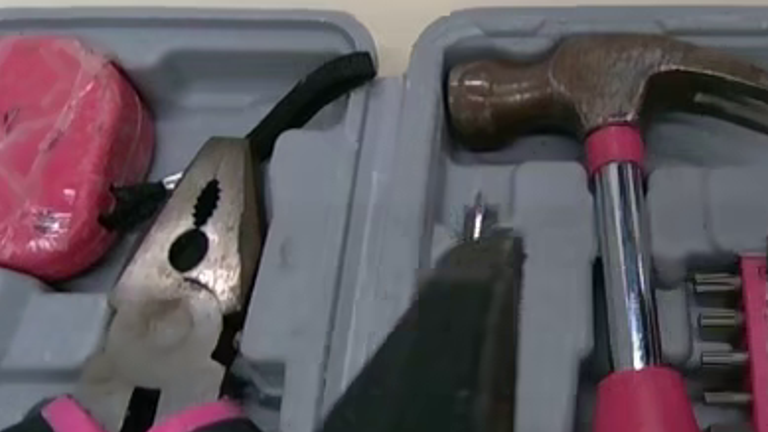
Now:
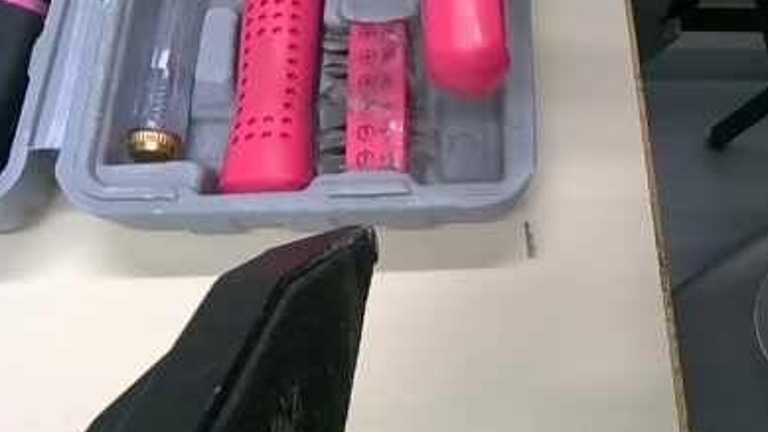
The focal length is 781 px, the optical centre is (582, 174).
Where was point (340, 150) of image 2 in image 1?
out of view
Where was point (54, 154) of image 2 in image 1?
out of view
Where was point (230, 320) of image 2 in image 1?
on the gripper
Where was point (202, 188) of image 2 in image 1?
out of view
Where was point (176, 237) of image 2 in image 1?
out of view
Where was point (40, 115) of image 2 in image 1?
out of view
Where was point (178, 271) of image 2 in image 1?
out of view
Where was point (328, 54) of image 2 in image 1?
out of view
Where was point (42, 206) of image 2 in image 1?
out of view
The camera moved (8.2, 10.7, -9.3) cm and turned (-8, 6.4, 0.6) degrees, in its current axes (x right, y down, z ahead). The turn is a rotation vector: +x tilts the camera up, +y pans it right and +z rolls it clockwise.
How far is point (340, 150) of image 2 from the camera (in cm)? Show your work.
Match in image 1: out of view, so can't triangulate
Depth ≈ 21.0 cm
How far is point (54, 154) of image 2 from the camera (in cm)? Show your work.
Match in image 1: out of view, so can't triangulate
Depth ≈ 19.5 cm
